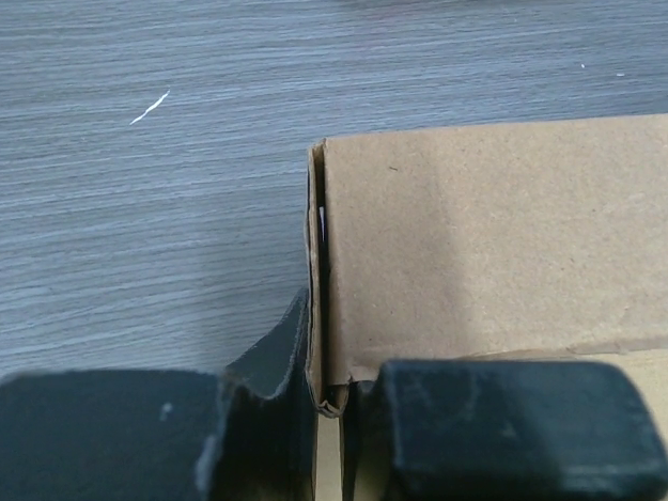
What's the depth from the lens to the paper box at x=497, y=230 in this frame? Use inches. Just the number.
3.0
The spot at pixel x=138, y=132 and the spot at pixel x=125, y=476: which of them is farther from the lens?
spot at pixel x=138, y=132
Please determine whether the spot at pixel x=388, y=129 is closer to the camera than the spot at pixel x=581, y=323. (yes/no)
No
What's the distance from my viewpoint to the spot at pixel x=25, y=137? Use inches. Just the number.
8.0
